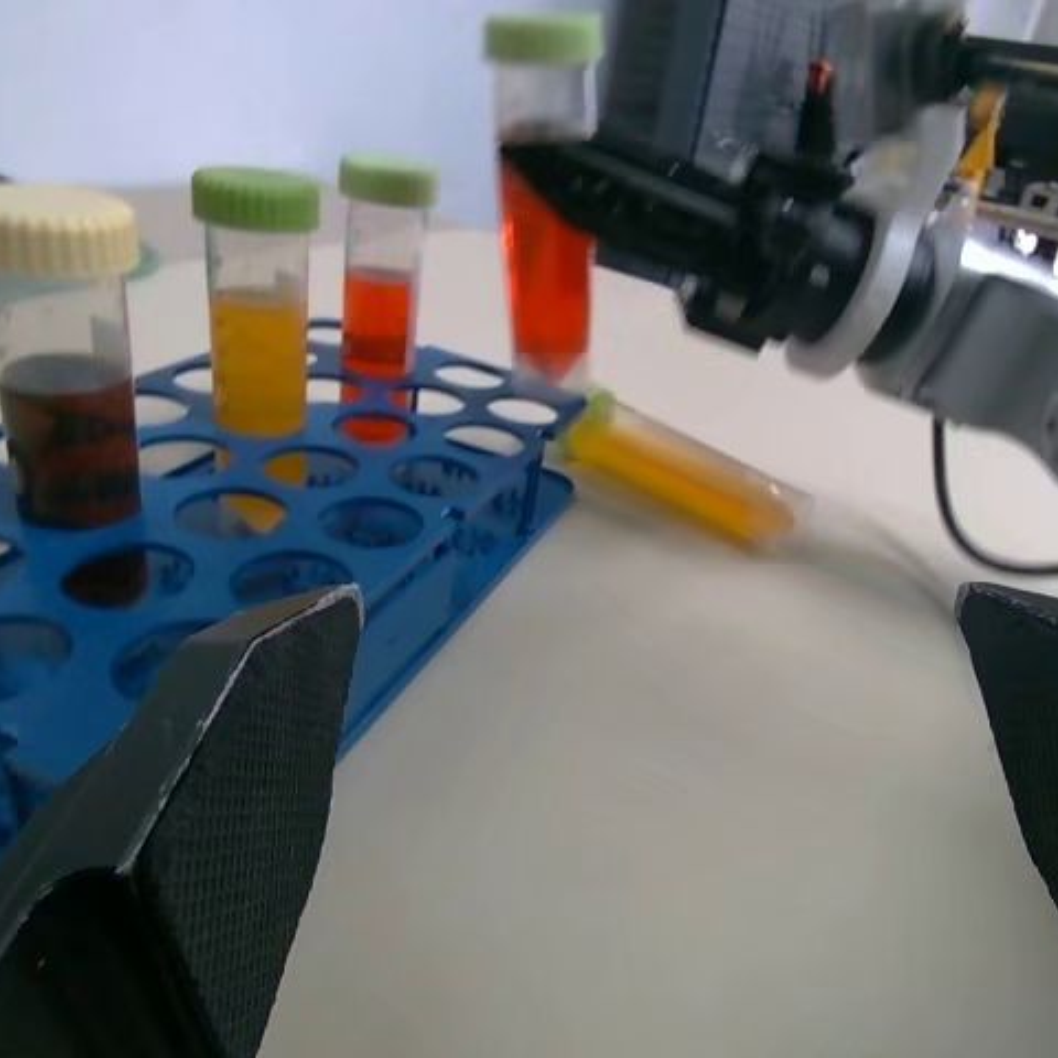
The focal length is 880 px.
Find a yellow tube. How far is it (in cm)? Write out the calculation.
Pixel: (684, 468)
Edge pixels: (667, 509), (702, 443)
Size in pixels = √((702 - 667)² + (509 - 443)²) = 75 px
Physical size ≈ 3.2 cm
Distance = focal length · physical size / size in pixels = 880 · 3.2 / 75 = 37.5 cm
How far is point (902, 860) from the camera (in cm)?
22.4
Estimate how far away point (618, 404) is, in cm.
39.6
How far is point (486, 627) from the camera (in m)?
0.284
